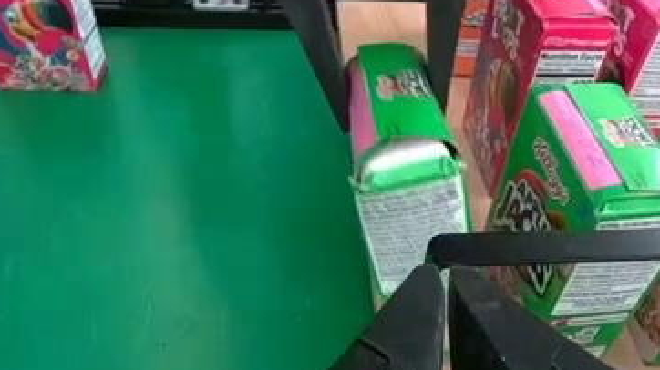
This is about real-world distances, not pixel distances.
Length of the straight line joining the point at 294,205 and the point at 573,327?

Roughly 222 millimeters.

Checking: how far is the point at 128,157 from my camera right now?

Roughly 443 millimeters.

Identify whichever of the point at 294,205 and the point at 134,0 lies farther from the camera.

The point at 134,0.

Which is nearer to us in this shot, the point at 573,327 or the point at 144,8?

The point at 573,327.

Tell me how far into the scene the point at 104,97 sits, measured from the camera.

Roughly 493 millimeters.

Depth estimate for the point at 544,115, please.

Roughly 226 millimeters.

